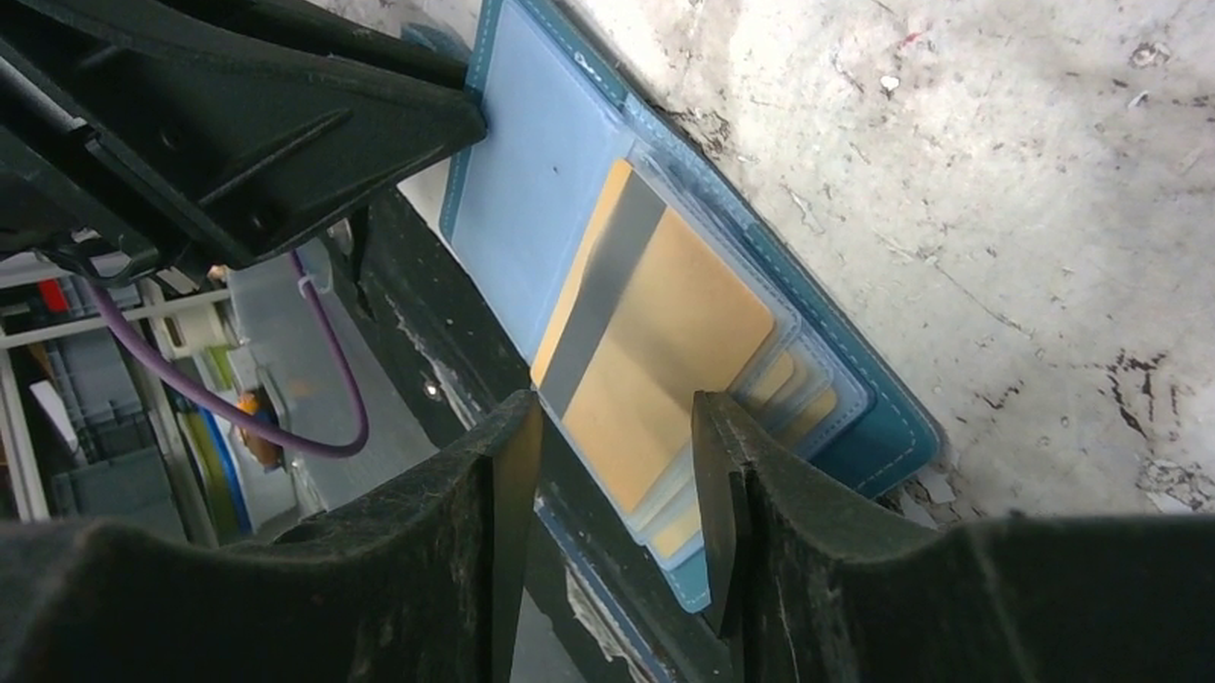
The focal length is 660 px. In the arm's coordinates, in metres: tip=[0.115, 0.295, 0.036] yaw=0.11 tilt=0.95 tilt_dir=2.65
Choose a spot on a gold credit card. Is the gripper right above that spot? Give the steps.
Gold credit card: at (660, 326)
Going straight down, the gripper lands at: (681, 377)
Error right in the image ≈ -0.008 m
Error up in the image ≈ 0.011 m
Image right, in the arm's axes = (cos(yaw), sin(yaw)) = (cos(0.11), sin(0.11)) = (0.994, 0.110)
Image up, in the arm's axes = (-sin(yaw), cos(yaw)) = (-0.110, 0.994)
Move = error right × image right + error up × image up = -0.008 × (0.994, 0.110) + 0.011 × (-0.110, 0.994) = (-0.009, 0.010) m
Target = tip + move = (0.115, 0.295) + (-0.009, 0.010) = (0.106, 0.305) m
Length of the move = √((-0.009)² + 0.010²) = 0.013 m
Lined up (within 0.02 m)? 0.013 < 0.02, so yes
